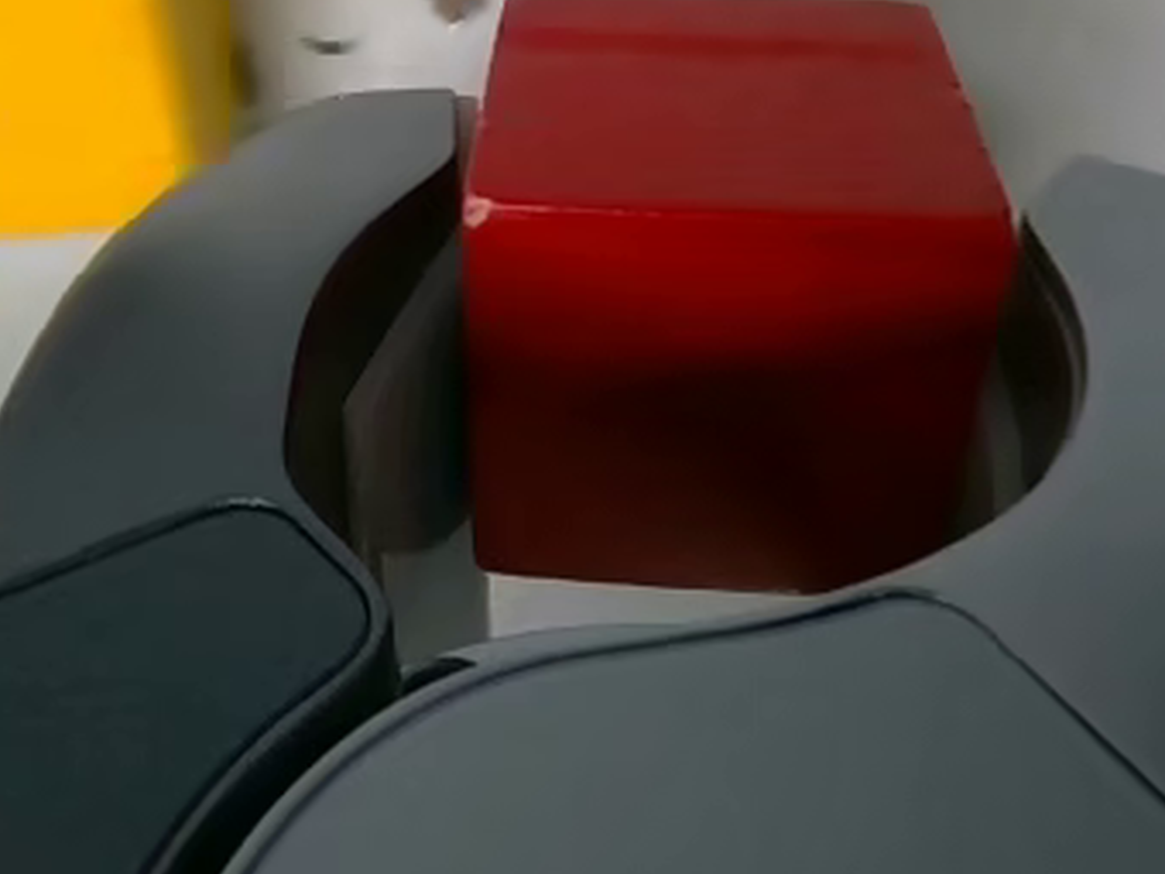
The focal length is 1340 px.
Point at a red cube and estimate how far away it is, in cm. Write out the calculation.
Location: (731, 286)
Endpoints: (465, 286), (1006, 298)
Span in pixels = √((1006 - 465)² + (298 - 286)²) = 541 px
True span ≈ 3.8 cm
Distance = focal length × true span / span in pixels = 1340 × 3.8 / 541 = 9.4 cm
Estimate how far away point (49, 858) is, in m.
0.06
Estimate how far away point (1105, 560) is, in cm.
6.7
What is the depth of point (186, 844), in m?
0.06
